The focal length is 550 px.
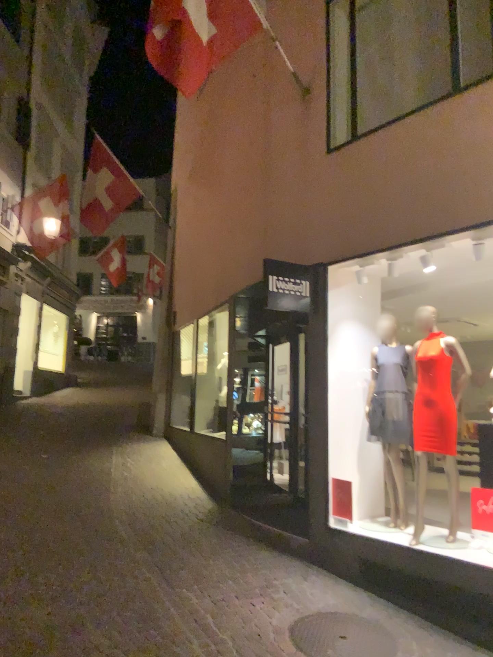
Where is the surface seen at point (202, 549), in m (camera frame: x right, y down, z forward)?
(-0.38, 2.03, 4.87)

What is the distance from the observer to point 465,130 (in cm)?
411

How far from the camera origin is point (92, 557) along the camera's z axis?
14.7 ft

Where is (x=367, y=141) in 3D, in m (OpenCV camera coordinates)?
(1.09, -1.62, 4.89)

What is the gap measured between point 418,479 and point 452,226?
2021 millimetres

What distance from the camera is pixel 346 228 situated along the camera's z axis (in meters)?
4.99

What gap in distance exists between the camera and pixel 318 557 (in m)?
4.80

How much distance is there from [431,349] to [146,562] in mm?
2922

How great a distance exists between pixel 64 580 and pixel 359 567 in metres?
2.29

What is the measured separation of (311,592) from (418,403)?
5.58ft

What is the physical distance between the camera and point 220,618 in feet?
12.1

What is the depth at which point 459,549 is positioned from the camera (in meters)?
3.94

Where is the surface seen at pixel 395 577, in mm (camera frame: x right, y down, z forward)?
(1151, 1967, 4188)

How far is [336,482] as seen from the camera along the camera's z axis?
4855 millimetres

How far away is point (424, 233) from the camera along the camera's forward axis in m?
4.36

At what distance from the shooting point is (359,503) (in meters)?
4.90
